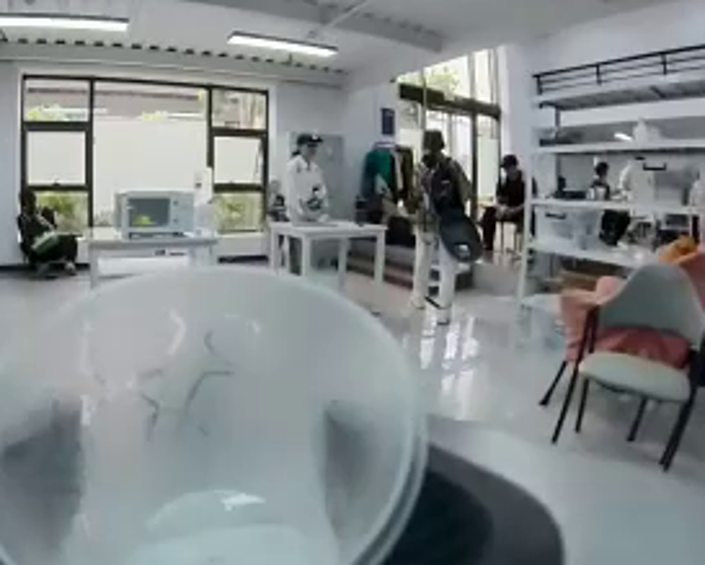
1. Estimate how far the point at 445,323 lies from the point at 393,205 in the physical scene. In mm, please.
around 3022 mm
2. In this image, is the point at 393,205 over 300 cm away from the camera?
yep
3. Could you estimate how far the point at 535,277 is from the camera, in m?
around 3.764 m
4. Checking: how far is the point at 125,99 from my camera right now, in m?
around 3.857 m
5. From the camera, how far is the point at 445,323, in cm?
around 355.4 cm
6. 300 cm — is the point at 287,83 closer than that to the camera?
nope
